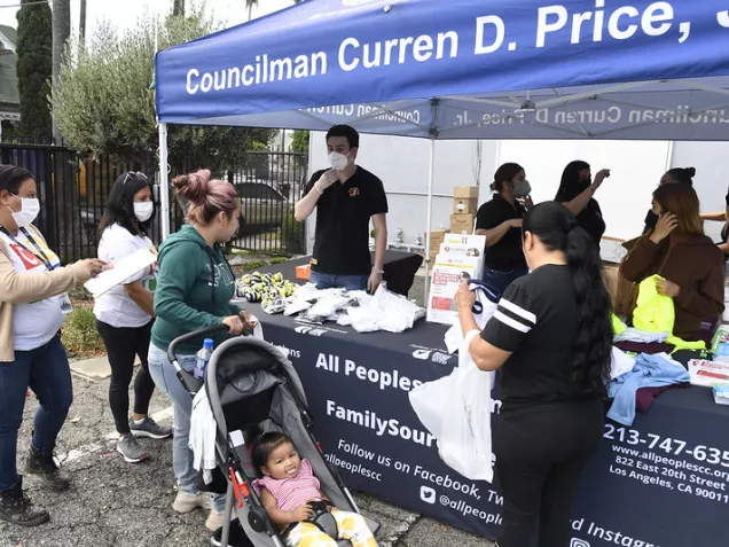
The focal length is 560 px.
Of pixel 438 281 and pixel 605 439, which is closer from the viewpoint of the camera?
pixel 605 439

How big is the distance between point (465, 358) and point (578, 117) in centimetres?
373

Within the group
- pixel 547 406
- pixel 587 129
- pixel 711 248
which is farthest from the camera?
pixel 587 129

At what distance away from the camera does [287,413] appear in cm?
261

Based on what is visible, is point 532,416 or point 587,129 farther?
point 587,129

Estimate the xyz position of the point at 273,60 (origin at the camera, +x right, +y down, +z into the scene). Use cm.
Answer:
(-49, -114, 297)

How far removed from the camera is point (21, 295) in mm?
2490

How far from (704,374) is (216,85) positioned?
294cm

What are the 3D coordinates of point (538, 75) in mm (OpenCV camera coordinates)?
(671, -766, 2152)

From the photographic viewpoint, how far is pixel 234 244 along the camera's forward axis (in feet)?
38.4

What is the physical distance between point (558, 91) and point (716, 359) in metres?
2.67

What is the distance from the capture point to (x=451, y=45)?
235 cm

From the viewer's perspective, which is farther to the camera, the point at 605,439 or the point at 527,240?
the point at 605,439

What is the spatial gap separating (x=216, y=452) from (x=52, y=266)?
1322 mm

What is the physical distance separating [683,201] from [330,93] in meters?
1.91

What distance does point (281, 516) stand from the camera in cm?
222

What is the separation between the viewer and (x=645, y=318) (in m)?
2.89

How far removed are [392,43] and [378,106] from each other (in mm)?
2752

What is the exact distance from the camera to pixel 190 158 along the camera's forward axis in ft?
31.7

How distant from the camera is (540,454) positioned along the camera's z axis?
1972mm

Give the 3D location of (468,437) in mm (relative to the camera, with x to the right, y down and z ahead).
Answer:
(438, 692, 2352)

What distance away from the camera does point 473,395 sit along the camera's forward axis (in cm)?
233

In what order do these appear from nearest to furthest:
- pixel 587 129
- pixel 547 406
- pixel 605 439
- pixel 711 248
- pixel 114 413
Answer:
pixel 547 406
pixel 605 439
pixel 711 248
pixel 114 413
pixel 587 129
